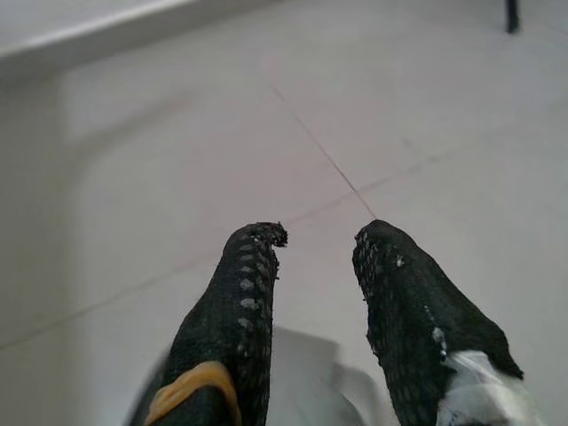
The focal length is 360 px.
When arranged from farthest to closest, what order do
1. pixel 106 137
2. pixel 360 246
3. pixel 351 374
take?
1. pixel 106 137
2. pixel 351 374
3. pixel 360 246

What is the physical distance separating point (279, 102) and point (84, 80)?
1.699 ft

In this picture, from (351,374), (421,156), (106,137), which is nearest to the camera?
(351,374)

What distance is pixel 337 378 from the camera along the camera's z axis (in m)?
0.347

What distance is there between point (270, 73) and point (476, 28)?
0.482 m

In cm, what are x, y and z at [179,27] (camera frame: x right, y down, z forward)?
(-26.8, -47.7, 91.7)

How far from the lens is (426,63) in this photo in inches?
29.90

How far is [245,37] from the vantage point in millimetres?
913

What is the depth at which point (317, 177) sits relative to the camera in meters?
0.579

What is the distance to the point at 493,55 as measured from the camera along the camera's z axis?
2.484ft

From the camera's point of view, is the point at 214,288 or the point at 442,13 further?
the point at 442,13

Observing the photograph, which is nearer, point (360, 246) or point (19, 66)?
point (360, 246)

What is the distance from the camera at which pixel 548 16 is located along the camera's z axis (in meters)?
0.807

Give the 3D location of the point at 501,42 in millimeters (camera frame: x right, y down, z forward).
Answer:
(477, -372, 775)

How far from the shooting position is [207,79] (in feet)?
2.649

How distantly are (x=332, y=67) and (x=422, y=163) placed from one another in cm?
34.3

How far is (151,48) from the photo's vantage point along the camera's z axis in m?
0.925

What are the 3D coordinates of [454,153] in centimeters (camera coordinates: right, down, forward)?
(27.5, -9.4, 57.2)

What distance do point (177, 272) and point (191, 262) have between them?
0.022 metres

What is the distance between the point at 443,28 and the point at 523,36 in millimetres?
166

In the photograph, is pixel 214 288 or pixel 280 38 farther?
pixel 280 38

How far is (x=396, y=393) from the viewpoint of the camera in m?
0.068

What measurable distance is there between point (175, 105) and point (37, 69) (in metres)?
0.395
